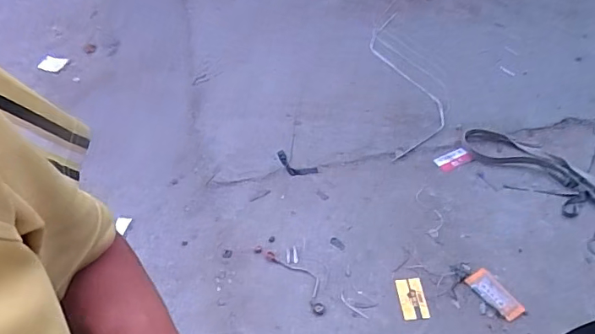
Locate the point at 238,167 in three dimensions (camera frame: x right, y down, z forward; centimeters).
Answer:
(-14.6, 0.1, 119.0)

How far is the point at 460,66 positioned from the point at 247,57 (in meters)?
0.636

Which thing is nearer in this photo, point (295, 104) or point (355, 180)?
point (355, 180)

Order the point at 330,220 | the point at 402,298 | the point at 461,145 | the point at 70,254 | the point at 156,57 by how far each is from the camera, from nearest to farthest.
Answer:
the point at 70,254
the point at 402,298
the point at 330,220
the point at 461,145
the point at 156,57

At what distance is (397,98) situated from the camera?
4.413 feet

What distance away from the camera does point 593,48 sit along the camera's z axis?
141.4 cm

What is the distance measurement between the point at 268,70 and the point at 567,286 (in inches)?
37.64

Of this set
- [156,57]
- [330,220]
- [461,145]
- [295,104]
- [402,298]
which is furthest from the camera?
[156,57]

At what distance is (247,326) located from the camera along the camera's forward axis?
92.6 cm

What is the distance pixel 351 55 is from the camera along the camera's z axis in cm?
149.0

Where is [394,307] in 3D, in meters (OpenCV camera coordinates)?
(0.188, 0.274, 0.932)

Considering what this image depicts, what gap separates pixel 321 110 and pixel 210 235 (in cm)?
48.0

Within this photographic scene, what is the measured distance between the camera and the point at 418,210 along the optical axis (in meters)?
1.086

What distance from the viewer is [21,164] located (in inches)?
10.91

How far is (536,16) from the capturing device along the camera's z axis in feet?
5.196

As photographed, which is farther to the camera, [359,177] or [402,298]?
[359,177]

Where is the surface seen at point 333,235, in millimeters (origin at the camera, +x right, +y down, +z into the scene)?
(78, 150, 1043)

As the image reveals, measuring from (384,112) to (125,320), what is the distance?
107.3 cm

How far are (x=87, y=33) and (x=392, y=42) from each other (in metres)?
1.038

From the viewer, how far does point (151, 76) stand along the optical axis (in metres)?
1.539

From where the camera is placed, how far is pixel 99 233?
34.5cm

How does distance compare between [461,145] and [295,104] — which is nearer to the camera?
[461,145]

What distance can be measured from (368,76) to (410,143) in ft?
0.998
